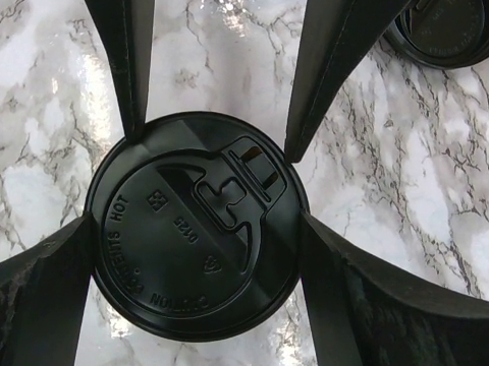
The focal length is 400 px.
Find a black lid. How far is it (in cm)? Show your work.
Location: (197, 205)
Opposite edges: (196, 113), (196, 340)
Size in the image = 340 - 113 = 227 px
True size: about 8.3 cm
Distance from the camera = focal length * true size / size in the image = 400 * 8.3 / 227 = 14.6 cm
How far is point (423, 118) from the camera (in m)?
0.271
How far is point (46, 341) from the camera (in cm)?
10.1
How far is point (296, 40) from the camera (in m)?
0.280
